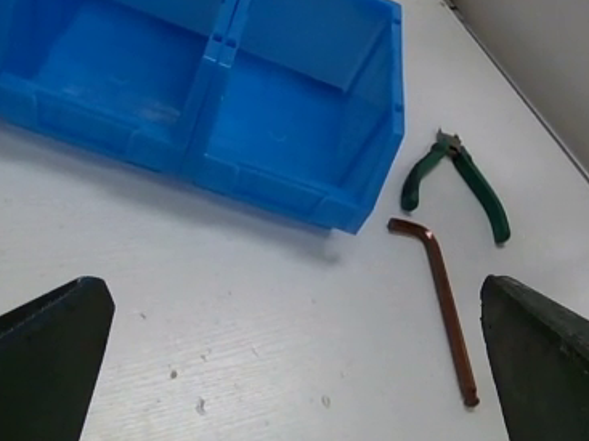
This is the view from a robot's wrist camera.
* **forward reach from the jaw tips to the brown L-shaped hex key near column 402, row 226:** 10.9 in.
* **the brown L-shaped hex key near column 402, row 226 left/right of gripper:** Right.
